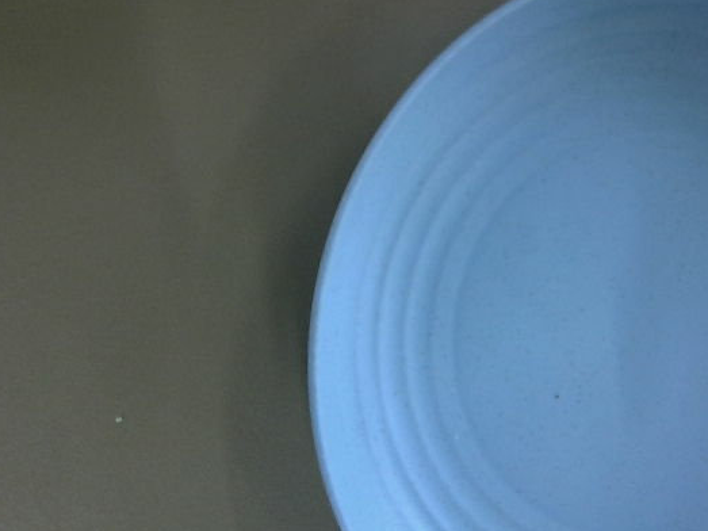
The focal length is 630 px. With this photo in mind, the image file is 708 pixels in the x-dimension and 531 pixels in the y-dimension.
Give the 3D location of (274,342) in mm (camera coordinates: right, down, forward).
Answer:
(-24, 23, 189)

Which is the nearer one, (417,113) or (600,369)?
(417,113)

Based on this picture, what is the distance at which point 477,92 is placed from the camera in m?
0.176

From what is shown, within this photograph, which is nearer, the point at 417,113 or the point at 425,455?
the point at 417,113

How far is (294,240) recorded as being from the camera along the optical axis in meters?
0.188

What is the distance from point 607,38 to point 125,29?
0.459 ft

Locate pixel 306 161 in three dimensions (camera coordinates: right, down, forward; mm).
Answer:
(-14, -31, 187)

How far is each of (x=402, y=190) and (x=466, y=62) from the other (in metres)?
0.039

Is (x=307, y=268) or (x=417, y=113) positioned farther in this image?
(x=307, y=268)

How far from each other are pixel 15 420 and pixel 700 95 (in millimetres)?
228

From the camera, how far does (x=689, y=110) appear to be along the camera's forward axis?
19.5 cm

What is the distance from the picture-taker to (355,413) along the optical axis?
0.178 metres

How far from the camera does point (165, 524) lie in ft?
0.620

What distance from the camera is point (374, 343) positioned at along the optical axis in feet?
0.599

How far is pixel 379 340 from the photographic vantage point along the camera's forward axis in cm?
18.3

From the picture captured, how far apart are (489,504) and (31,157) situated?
169 millimetres

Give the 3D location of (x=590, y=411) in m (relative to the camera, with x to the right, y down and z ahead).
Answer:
(0.075, 0.046, 0.199)

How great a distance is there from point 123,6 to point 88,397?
0.367ft

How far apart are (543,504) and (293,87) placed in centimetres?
15.0

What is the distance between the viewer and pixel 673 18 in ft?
0.601

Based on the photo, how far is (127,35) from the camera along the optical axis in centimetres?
17.9
